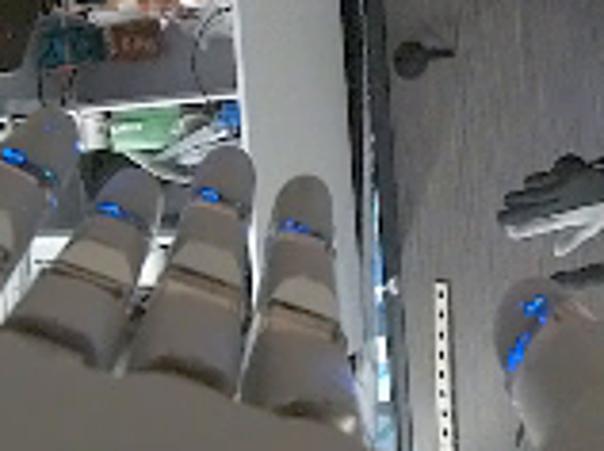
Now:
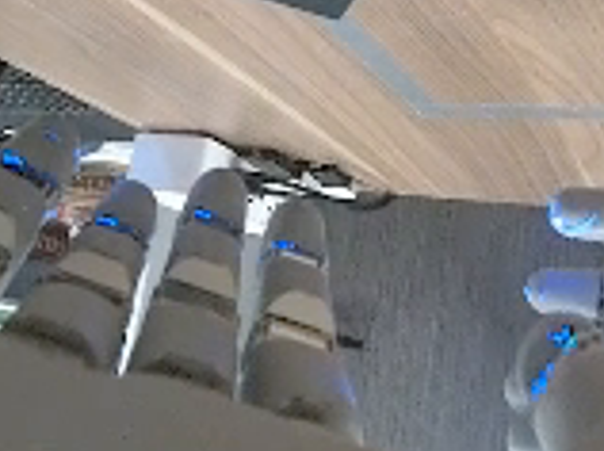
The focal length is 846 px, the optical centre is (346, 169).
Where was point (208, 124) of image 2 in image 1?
out of view
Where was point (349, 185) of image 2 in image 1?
out of view
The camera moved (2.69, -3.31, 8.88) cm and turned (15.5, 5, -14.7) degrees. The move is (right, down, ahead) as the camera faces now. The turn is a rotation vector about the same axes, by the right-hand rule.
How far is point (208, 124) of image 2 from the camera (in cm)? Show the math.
Match in image 1: out of view, so can't triangulate
Depth by eye ≈ 60.5 cm
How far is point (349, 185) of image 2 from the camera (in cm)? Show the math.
Match in image 1: out of view, so can't triangulate
Depth by eye ≈ 67.4 cm
